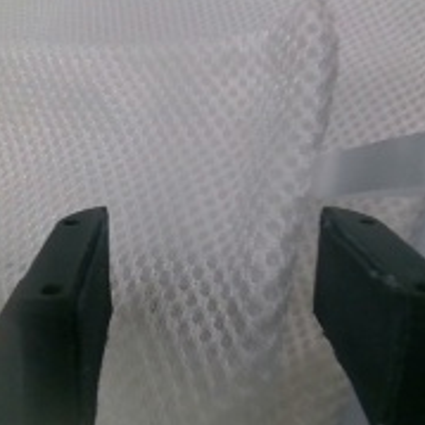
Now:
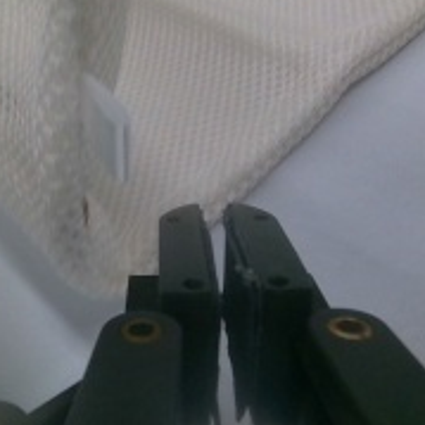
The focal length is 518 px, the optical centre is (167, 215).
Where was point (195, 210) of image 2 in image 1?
moved
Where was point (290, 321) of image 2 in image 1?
on the gripper
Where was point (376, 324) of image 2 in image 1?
on the gripper
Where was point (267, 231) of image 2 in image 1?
on the gripper
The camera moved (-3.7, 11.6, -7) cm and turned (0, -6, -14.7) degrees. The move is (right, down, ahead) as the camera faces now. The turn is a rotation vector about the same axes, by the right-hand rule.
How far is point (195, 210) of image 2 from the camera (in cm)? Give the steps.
Same point in image 1: it moved, so can't triangulate
Depth ≈ 10.1 cm
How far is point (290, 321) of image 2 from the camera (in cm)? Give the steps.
Same point in image 1: it moves with the camera, so can't triangulate
Depth ≈ 7.4 cm
